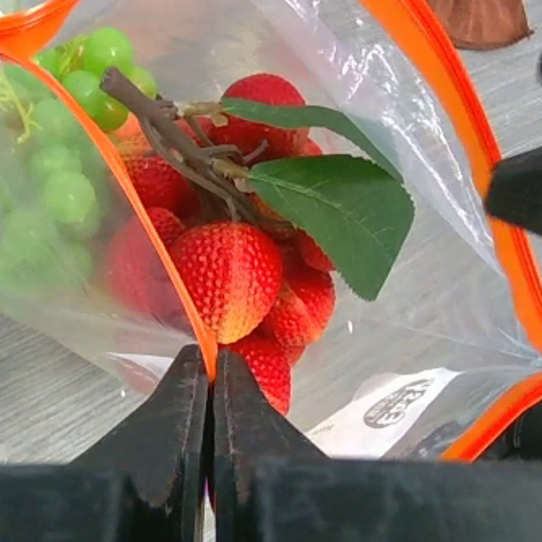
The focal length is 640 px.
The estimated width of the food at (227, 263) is 31 mm.
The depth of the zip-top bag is 191 mm.
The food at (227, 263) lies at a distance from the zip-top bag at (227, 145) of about 36 mm.
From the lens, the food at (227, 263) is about 185 mm away.
